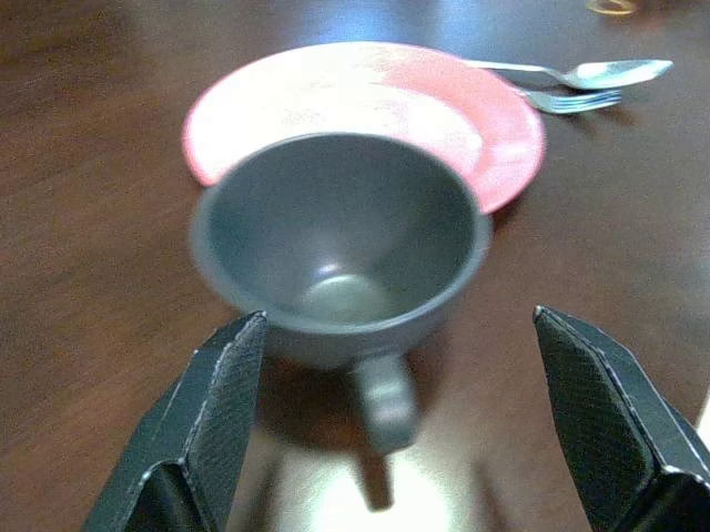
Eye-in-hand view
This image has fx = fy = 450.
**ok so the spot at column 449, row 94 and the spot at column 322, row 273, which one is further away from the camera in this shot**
spot at column 449, row 94

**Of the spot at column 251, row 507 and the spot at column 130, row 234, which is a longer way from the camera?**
spot at column 130, row 234

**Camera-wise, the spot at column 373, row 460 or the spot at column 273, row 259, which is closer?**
spot at column 373, row 460

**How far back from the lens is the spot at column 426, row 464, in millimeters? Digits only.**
167

